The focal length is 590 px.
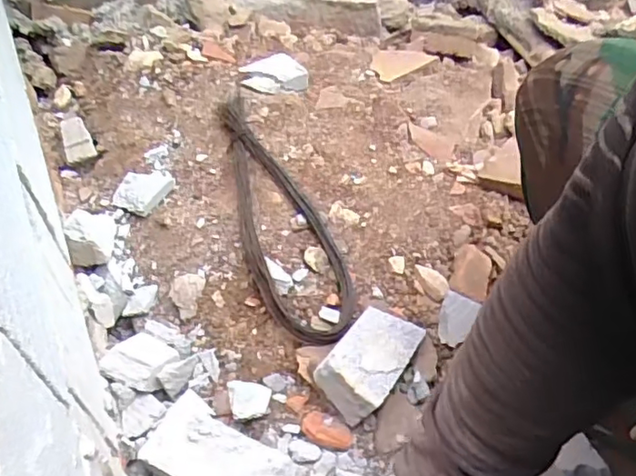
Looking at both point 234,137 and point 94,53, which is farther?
point 94,53

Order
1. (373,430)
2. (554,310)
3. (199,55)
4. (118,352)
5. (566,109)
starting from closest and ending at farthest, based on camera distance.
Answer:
(554,310)
(566,109)
(373,430)
(118,352)
(199,55)

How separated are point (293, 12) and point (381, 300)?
625 millimetres

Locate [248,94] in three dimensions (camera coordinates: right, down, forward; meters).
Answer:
(-0.115, -0.237, 0.972)

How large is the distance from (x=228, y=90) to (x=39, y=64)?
375 millimetres

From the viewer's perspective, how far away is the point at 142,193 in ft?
2.85

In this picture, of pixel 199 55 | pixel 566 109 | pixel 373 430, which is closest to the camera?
pixel 566 109

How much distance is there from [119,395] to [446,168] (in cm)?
57.1

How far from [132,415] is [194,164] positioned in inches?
15.02

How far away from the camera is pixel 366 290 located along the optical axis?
30.59 inches

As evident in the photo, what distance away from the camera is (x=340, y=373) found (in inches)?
24.82

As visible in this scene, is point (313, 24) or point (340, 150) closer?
point (340, 150)

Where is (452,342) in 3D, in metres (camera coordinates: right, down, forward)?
(0.172, 0.135, 0.753)

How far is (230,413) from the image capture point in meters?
0.71

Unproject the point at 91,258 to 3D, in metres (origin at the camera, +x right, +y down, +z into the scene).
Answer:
(-0.319, 0.029, 0.827)

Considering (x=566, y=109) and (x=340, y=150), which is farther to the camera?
(x=340, y=150)

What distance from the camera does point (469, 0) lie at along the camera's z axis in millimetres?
1240

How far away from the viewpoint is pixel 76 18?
1.10 meters

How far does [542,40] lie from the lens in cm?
112.5

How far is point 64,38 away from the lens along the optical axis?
108.2 cm

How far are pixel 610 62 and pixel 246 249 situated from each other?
48.2 centimetres

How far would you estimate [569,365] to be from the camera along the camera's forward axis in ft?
1.21

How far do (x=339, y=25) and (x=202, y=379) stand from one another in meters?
0.72
